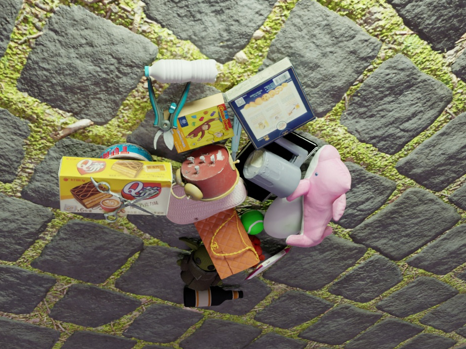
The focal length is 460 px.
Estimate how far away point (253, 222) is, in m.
1.139
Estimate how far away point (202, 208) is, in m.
1.054
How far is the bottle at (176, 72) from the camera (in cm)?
86.4
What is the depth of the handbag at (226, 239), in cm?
114.4
